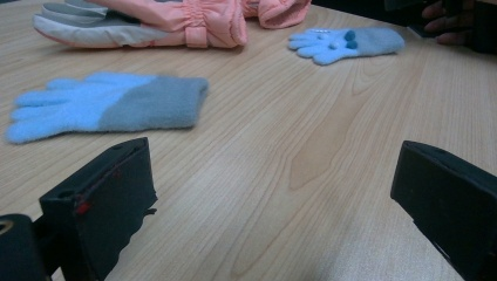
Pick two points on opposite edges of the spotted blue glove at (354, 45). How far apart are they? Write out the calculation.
Real span ≈ 13.7 cm
Edge pixels: (288, 47), (403, 45)
Span in the image = √((403 - 288)² + (47 - 45)²) = 115 px
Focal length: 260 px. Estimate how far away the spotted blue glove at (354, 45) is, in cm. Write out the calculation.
Distance from the camera = focal length · real span / span in the image = 260 · 13.7 / 115 = 31.0 cm
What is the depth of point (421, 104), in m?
0.23
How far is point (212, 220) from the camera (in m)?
0.13
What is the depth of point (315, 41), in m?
0.30
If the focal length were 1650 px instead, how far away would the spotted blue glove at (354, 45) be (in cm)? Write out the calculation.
Distance from the camera = focal length · real span / span in the image = 1650 · 13.7 / 115 = 196.6 cm
